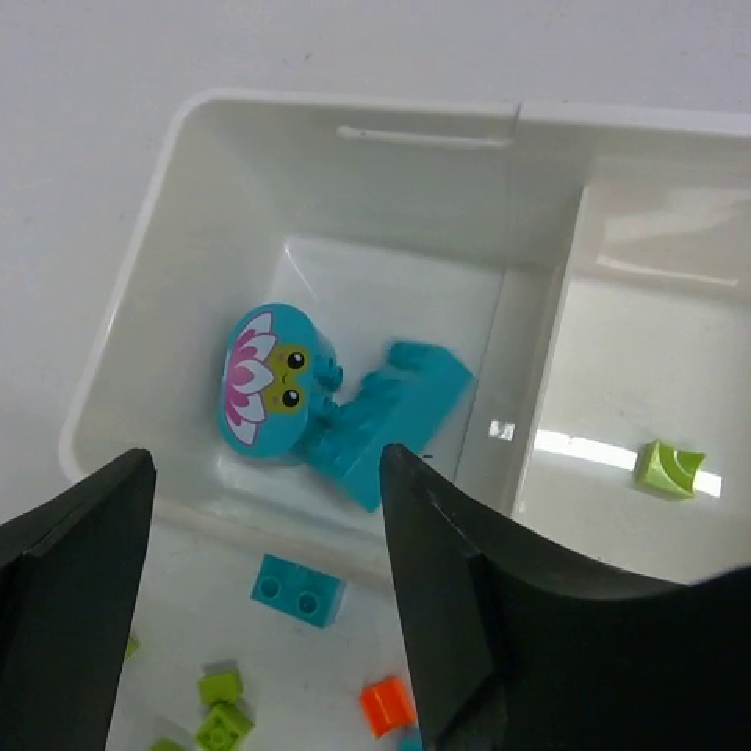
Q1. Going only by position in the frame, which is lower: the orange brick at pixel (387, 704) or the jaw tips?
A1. The orange brick at pixel (387, 704).

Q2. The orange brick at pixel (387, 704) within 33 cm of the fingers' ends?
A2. Yes.

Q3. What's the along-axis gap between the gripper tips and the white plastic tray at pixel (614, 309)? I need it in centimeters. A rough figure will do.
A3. 9 cm.

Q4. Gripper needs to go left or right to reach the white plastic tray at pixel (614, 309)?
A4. Right.

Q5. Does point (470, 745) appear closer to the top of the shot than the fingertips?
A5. No.

